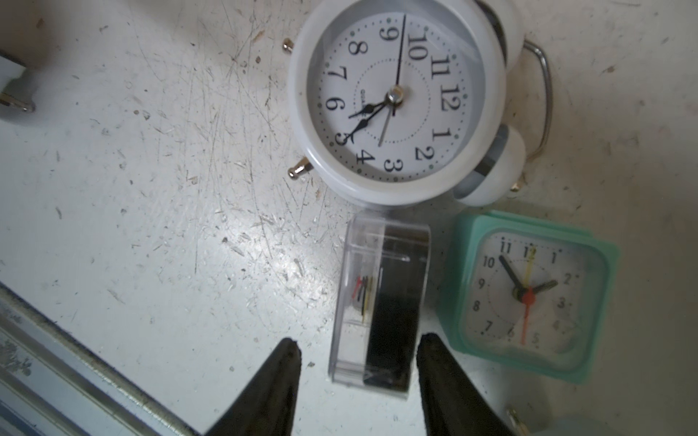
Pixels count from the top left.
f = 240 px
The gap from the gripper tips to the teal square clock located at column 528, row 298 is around 8 centimeters.
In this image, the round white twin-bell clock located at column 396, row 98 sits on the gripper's right.
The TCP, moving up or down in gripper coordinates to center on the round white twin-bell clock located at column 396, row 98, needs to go 8 centimeters up.
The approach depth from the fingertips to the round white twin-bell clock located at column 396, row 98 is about 4 centimeters.
